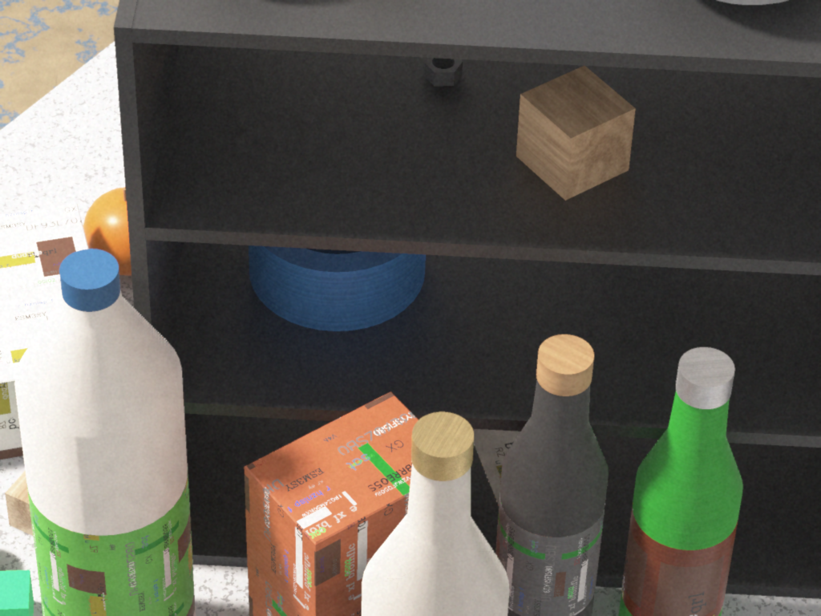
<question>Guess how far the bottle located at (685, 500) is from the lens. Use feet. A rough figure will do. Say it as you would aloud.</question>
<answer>five feet</answer>
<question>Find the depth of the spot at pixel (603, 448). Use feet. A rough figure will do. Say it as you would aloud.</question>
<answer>five feet</answer>
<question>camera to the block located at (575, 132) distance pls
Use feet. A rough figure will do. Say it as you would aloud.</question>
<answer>four feet</answer>
